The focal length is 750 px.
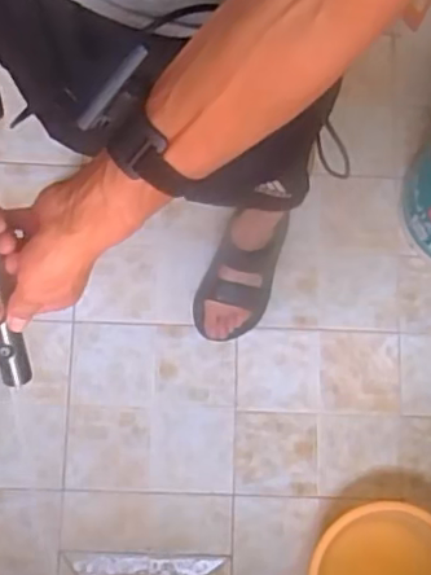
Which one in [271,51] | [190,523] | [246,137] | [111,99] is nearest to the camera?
[271,51]

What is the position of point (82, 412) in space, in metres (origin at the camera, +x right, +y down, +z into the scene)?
(-0.233, 0.218, 1.295)

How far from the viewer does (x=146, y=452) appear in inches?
51.37

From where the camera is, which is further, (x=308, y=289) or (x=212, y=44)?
(x=308, y=289)

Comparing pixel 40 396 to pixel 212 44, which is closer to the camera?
pixel 212 44

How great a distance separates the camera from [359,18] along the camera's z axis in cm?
36.3

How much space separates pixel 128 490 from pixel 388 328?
550 millimetres

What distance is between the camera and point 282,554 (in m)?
1.262

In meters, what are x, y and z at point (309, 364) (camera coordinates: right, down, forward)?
(0.171, 0.141, 1.362)

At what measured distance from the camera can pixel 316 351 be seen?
1366 millimetres

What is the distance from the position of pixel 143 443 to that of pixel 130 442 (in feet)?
0.075

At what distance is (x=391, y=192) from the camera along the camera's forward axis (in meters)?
1.418

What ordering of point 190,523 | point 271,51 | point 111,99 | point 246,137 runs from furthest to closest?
1. point 190,523
2. point 111,99
3. point 246,137
4. point 271,51

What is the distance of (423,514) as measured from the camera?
1.250 metres

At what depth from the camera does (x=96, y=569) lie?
1236 mm

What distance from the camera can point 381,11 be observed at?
35.7 centimetres

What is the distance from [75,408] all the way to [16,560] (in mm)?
265

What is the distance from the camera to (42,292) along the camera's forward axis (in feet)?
1.786

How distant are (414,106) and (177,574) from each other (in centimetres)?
94.7

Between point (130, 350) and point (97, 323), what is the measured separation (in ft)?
0.254

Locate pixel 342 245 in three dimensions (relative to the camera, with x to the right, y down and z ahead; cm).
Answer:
(23.6, -7.8, 140.6)

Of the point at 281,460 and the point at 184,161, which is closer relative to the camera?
the point at 184,161

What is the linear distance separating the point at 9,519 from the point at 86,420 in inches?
8.08
